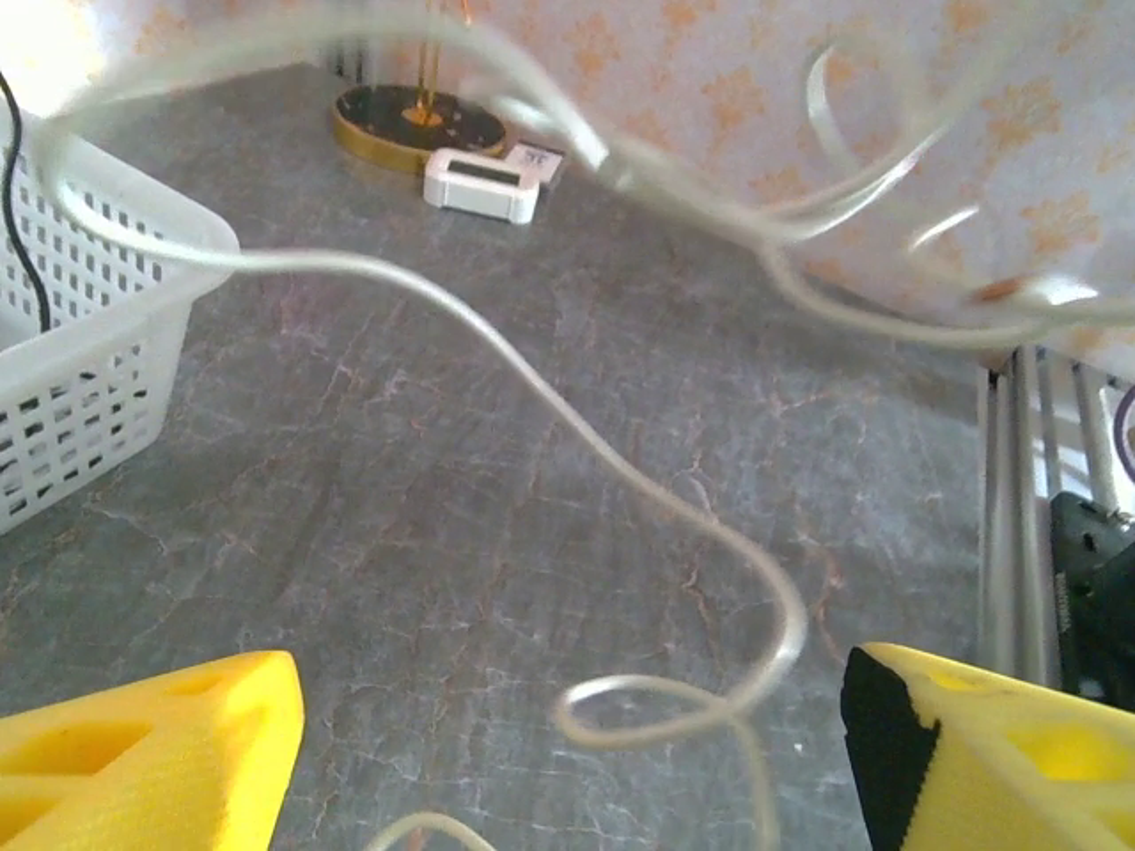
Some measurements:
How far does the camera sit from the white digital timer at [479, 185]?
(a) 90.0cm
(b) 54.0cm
b
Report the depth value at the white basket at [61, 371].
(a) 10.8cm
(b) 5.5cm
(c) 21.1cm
c
